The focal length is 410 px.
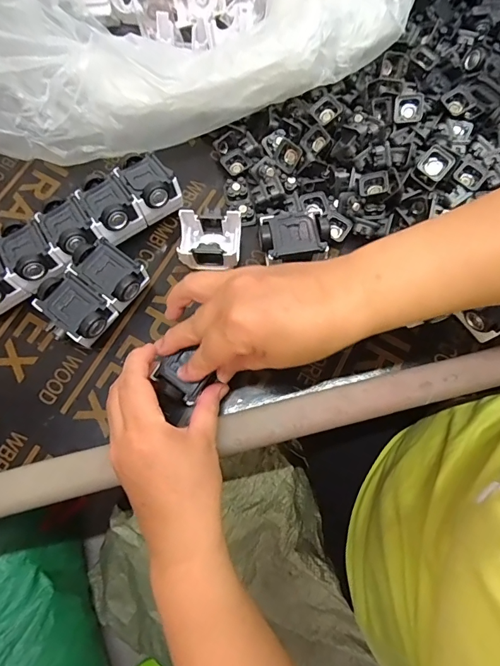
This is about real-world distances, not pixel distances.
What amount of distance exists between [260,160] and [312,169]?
5.4cm

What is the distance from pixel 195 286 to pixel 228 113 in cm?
20.8

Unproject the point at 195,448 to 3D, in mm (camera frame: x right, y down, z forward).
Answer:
(-39, 83, 296)

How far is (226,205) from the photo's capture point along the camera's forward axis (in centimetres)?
42.7

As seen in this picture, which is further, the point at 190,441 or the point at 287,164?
the point at 287,164

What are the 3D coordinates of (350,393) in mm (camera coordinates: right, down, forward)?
(87, 53, 355)

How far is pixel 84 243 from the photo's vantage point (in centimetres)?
37.0

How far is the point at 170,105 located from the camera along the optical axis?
0.37m

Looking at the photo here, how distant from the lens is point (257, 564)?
0.56m

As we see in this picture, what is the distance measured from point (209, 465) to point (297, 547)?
322 millimetres

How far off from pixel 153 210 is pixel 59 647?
0.82m

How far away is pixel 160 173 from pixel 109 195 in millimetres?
53

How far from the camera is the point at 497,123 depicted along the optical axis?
0.41m

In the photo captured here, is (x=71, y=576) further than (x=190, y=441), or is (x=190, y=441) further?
(x=71, y=576)

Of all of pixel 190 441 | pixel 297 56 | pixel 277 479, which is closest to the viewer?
pixel 190 441

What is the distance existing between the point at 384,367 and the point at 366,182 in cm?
18.3

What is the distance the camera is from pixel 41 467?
13.88 inches

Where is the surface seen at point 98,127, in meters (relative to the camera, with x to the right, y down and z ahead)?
(-0.147, -0.200, 0.398)

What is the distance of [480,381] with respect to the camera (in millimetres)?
355

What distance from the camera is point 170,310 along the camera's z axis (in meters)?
0.33

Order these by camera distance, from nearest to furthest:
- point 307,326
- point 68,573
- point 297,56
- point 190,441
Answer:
point 307,326 → point 190,441 → point 297,56 → point 68,573

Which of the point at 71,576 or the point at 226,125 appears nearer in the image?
the point at 226,125

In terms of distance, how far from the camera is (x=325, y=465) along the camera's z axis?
19.81 inches
